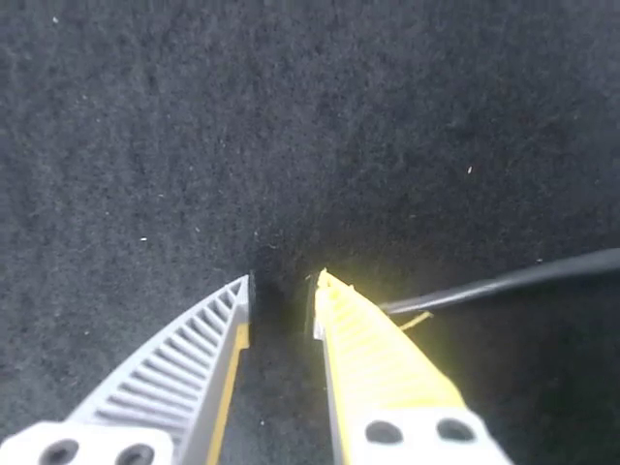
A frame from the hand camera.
Pick the farther one: the spot at pixel x=162, y=318 or the spot at pixel x=338, y=354.
Answer: The spot at pixel x=162, y=318.
What depth does the camera see the spot at pixel x=92, y=106 at? Give it in metres.
Answer: 0.12m.
Is the spot at pixel x=40, y=140 less than 0.2m from the camera? Answer yes or no.
Answer: Yes.
What depth does the camera see the spot at pixel x=549, y=131 at? Give it in metres.
Answer: 0.12m.
Does the spot at pixel x=303, y=78 fall at a range of less than 0.25m from the camera? Answer yes or no.
Answer: Yes.
